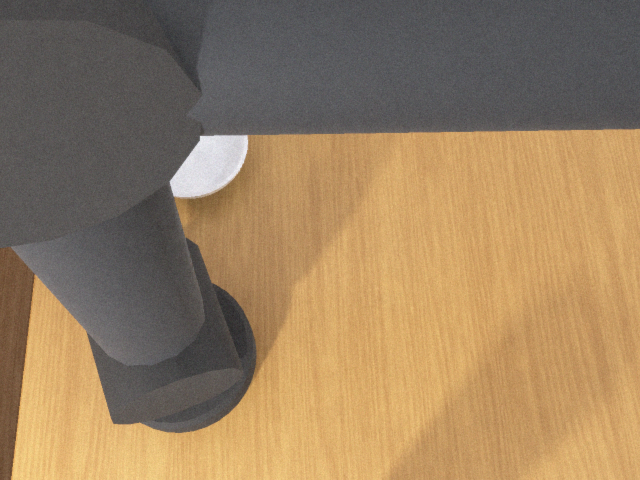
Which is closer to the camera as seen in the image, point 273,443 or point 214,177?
point 273,443

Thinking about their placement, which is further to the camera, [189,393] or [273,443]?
[273,443]

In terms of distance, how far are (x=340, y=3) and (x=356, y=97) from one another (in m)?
0.025

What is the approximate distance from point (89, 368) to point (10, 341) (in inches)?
30.09

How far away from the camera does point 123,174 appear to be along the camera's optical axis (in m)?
0.183

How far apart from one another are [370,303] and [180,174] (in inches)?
8.06

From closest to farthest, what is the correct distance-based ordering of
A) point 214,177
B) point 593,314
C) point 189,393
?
point 189,393 → point 593,314 → point 214,177

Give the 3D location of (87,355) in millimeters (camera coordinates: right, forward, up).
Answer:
(-188, 544, -94)

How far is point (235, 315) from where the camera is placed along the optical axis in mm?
519

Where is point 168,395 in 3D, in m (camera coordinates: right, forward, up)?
(-0.096, 0.425, -0.098)

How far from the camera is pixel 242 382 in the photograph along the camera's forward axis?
1.650ft

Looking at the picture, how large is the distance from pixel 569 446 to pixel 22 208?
0.462 m

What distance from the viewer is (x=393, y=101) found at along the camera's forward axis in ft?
0.573

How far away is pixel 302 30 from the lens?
158 mm

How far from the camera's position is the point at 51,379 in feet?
1.762

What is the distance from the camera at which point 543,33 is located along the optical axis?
0.547ft

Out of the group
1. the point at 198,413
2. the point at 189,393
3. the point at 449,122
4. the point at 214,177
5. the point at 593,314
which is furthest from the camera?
the point at 214,177

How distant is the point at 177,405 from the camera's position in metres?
0.460

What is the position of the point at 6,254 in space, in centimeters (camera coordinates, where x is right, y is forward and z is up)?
(-56.3, 120.6, -2.6)

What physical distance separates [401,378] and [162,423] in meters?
0.187

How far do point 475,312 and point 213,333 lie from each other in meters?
0.232

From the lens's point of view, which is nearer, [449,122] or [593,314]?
[449,122]

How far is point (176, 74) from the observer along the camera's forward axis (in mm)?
155
